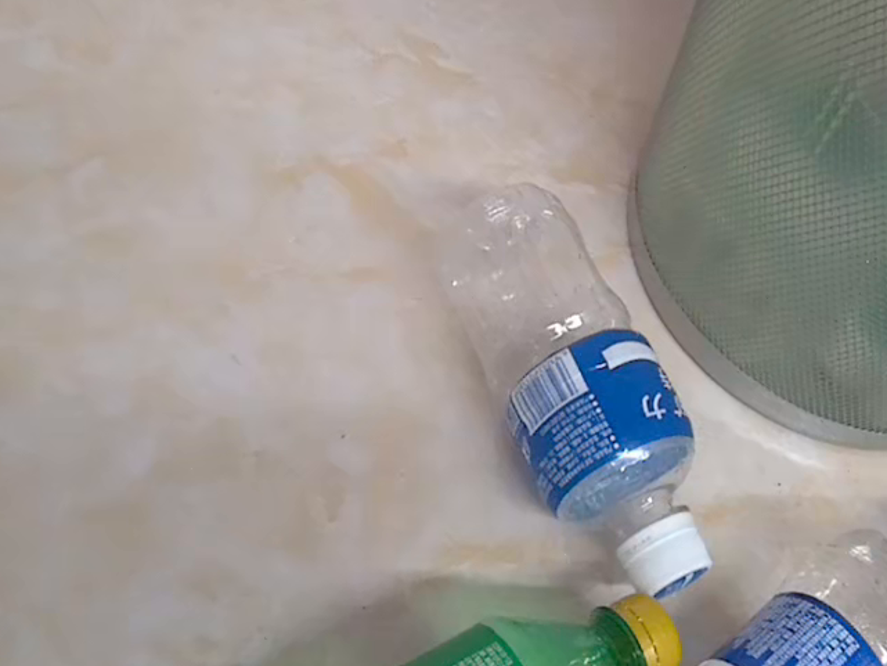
**Would the NumPy slice img[:, img.shape[1] // 2:] include the white-capped bottle at pixel 595,414?**
yes

**If the left and right halves of the photo were swapped, would the white-capped bottle at pixel 595,414 end up in the left half?**
yes

